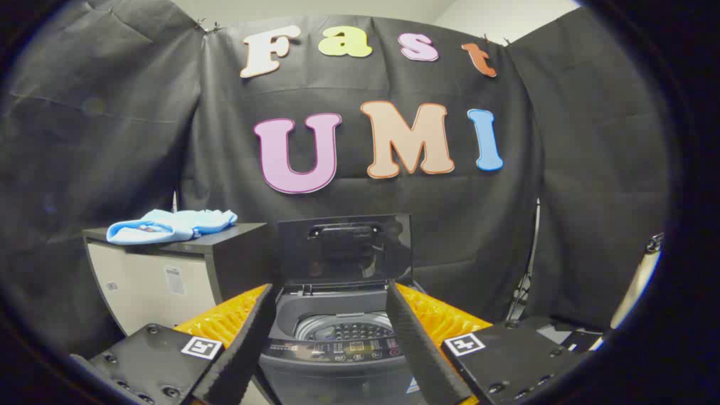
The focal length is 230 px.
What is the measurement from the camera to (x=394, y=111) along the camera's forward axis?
78.9 centimetres

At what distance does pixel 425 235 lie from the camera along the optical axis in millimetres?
815

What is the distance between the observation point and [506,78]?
33.02 inches

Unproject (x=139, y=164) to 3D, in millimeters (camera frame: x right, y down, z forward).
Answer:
(-705, -135, 487)

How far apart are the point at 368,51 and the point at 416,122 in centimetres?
41.6

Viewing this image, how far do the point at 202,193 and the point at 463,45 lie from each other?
1.421 m

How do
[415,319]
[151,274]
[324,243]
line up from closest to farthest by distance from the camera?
[415,319]
[151,274]
[324,243]

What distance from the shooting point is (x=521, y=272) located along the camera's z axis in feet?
2.858

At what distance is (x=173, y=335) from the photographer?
0.053 metres

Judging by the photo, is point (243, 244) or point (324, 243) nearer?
point (243, 244)

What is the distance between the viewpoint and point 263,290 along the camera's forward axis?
0.430 feet

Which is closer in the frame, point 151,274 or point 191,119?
point 151,274

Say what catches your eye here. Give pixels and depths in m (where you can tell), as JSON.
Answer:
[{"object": "cabinet", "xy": [159, 279], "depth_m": 0.249}, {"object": "washing machine", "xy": [334, 357]}]

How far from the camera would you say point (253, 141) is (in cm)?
76.2

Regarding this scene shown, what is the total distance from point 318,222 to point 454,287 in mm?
651

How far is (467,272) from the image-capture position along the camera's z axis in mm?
837

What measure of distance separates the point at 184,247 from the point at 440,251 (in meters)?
0.799

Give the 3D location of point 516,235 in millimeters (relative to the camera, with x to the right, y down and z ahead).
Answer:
(699, 172, 853)
